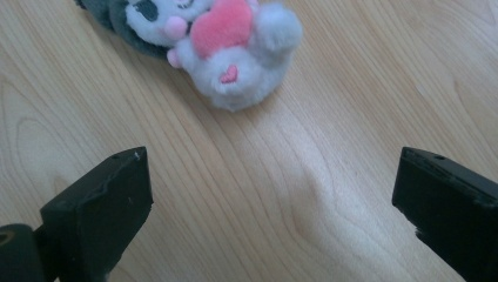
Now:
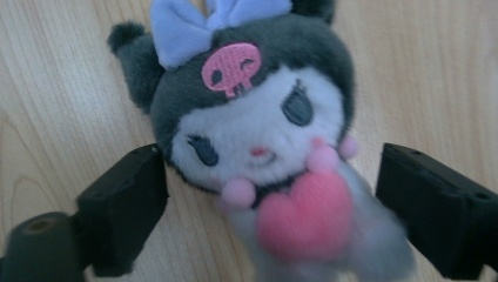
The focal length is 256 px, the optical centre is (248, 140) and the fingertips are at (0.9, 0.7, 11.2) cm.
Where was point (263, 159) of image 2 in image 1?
[186, 1]
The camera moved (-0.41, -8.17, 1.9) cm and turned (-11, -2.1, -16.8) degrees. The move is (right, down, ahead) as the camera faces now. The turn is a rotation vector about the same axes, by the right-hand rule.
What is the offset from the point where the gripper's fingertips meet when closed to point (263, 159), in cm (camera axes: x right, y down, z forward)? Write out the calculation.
In image 1: (186, 1)
Lens distortion: small
Without the rotation = (186, 1) rotated by (11, 2.1, 16.8) degrees = (244, -82)
Parallax in y = -82 − 159 = -241 px
Pixels from centre = -82 − 140 = -222 px
Depth = (focal length × move down − pixels from centre × move ahead) ÷ parallax = (256 × (-8.17) − (-222) × 1.9) ÷ (-241) = (-2091.52 − (-421.8)) ÷ (-241) = -1669.72 ÷ (-241) = 6.9 cm
Right of the camera = (x − centre x) × depth ÷ focal length = (263 − 248) × 6.9 ÷ 256 = 0.4 cm
Down from the camera = (y − centre y) × depth ÷ focal length = (159 − 140) × 6.9 ÷ 256 = 0.5 cm
Offset = (right, down, depth) − fingertips = (0.4, 0.5, 6.9) − (0.9, 0.7, 11.2) = (-0.5, -0.2, -4.3) cm
Would closing now pinch that exact spot? maybe
